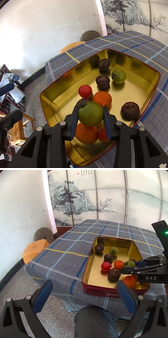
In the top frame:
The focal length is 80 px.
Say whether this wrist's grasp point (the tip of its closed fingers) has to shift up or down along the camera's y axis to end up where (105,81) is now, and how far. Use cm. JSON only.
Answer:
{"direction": "up", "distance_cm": 4.9}

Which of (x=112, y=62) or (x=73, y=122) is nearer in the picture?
(x=73, y=122)

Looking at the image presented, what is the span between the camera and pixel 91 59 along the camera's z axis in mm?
214

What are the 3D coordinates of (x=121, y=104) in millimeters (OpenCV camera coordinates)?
(80, 44, 151)

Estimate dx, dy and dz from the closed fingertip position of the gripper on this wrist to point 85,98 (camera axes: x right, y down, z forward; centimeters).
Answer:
(-0.8, -1.2, 3.4)

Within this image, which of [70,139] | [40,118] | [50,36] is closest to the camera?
[70,139]

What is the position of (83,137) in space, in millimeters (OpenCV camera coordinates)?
(-3, 84, 105)

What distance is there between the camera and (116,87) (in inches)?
7.12

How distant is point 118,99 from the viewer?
16.0 centimetres

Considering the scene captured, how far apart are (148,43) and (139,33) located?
0.21m

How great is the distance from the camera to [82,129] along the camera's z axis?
0.367 feet

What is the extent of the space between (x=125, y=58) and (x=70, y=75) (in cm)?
15.5

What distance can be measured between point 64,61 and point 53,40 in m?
1.27

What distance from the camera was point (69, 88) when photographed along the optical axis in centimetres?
21.9

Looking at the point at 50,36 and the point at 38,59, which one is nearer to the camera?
the point at 50,36

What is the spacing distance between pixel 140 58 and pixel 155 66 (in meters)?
0.06

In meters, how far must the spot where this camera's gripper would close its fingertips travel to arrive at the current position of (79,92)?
0.06

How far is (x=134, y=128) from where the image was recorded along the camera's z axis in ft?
0.20

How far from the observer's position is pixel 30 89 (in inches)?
53.97

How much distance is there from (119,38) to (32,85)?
1716 mm

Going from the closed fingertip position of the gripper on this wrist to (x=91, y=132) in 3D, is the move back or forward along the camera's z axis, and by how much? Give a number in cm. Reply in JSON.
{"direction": "back", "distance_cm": 1.9}

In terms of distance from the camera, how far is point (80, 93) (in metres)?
0.17

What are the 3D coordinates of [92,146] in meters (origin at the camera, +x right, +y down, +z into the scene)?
(0.014, 0.115, 0.113)

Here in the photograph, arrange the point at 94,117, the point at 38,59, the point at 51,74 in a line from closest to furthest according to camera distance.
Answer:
the point at 94,117, the point at 51,74, the point at 38,59

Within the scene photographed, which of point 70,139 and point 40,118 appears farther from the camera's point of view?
point 40,118

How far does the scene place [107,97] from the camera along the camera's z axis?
14.2 centimetres

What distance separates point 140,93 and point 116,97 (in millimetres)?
62
